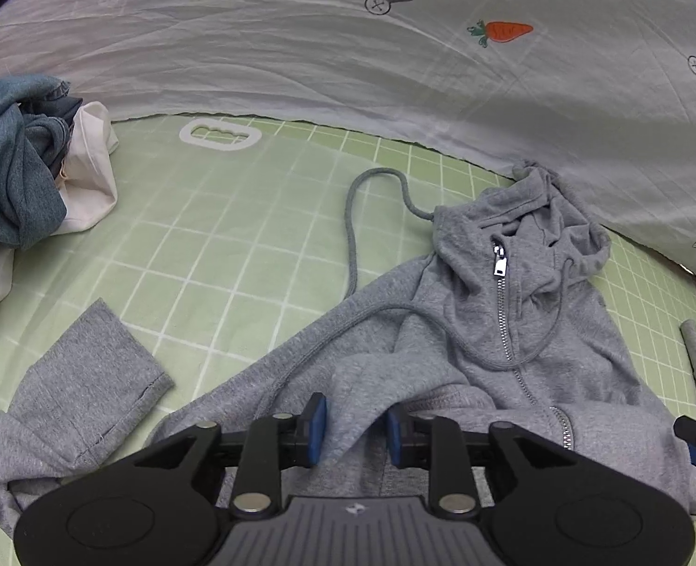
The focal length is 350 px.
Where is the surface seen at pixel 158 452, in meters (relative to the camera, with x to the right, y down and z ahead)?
(-0.050, 0.043, 0.072)

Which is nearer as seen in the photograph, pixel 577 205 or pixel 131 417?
pixel 131 417

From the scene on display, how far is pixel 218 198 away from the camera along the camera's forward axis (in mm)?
292

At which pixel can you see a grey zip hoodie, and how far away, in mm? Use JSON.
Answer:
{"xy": [495, 335], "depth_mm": 239}

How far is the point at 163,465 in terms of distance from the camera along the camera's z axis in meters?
0.071

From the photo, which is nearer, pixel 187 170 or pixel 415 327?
pixel 415 327

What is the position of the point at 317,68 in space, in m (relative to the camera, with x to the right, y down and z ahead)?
(-0.039, -0.265, 0.366)

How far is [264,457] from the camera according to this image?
0.241 ft

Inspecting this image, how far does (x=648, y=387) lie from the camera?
258 millimetres

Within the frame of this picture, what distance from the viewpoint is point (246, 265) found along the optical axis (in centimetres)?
25.6

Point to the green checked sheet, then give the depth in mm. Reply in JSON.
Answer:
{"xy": [216, 242], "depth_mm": 264}

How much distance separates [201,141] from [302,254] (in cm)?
20.0

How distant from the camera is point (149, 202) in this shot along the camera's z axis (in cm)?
27.8

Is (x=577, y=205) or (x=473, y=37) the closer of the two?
(x=473, y=37)

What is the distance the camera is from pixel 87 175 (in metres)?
0.242

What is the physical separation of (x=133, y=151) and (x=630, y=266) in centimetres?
66.2

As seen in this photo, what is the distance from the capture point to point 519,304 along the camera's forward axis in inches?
10.03

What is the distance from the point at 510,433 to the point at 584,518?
0.137 ft

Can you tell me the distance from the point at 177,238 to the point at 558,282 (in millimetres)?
323

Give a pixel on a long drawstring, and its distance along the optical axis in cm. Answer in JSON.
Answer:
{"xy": [350, 223], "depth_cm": 29.4}
